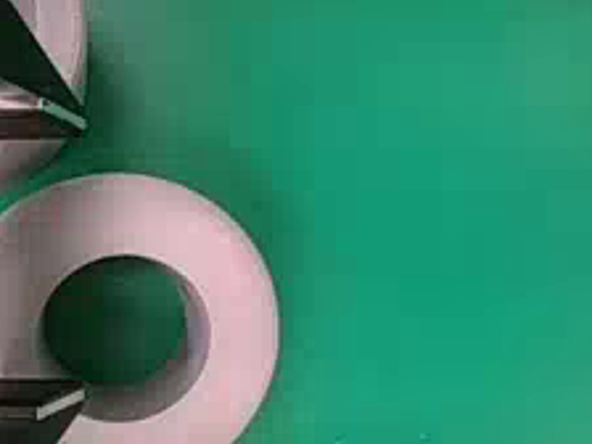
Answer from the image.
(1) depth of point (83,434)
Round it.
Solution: Approx. 16 centimeters.
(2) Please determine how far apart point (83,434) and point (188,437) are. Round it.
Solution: Approx. 3 centimeters.
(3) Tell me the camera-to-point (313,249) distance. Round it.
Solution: Approx. 25 centimeters.
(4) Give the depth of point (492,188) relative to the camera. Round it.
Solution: Approx. 28 centimeters.
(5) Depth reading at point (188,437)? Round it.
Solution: Approx. 17 centimeters.
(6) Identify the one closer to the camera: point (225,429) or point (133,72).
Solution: Point (225,429).
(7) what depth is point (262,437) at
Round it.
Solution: Approx. 24 centimeters.
